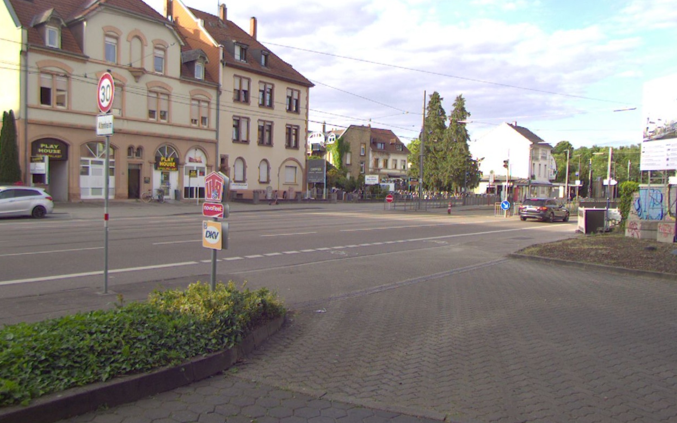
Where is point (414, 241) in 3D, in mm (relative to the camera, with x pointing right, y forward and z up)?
(2459, 17975, -966)

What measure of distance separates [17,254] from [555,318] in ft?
35.6

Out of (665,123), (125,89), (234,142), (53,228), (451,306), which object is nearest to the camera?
(451,306)

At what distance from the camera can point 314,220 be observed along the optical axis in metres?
25.4

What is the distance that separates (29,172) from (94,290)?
90.5 ft

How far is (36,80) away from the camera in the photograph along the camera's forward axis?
31.4 meters

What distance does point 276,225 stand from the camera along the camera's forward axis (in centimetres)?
2109

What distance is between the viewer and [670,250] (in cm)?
1321

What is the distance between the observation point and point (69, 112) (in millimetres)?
33277

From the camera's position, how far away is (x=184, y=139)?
4111 centimetres

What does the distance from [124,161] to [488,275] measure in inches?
1257

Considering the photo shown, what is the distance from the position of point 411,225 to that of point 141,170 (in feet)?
74.4

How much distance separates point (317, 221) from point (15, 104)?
67.6 ft

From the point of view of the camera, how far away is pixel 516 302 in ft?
27.1

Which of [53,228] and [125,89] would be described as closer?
[53,228]

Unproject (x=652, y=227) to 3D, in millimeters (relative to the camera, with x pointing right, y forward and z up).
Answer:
(10235, 18793, -521)

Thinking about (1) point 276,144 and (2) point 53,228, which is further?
(1) point 276,144

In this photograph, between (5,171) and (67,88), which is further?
(67,88)

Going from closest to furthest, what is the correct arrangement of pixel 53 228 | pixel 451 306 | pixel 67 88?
1. pixel 451 306
2. pixel 53 228
3. pixel 67 88

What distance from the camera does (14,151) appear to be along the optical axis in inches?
1192

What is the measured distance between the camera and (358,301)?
8298mm

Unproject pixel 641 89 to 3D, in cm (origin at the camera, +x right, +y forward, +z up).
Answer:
(1072, 2036, 420)

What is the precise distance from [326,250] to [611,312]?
27.6ft
